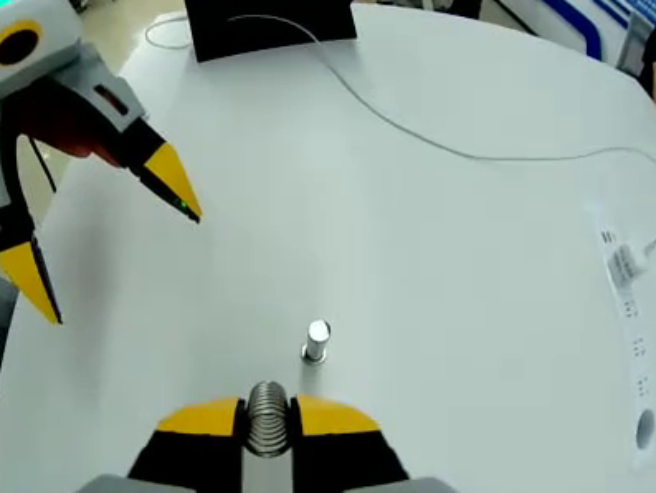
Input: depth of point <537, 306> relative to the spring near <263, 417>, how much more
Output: 15.2cm
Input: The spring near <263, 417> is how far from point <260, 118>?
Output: 30.2cm
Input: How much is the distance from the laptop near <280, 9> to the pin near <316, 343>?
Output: 40.3cm
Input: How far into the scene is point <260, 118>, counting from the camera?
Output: 33.4cm
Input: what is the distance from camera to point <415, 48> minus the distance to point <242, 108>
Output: 9.3cm
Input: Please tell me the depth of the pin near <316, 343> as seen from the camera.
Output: 17.8cm
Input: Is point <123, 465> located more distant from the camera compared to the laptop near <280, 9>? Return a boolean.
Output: false
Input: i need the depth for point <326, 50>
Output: 41.2cm
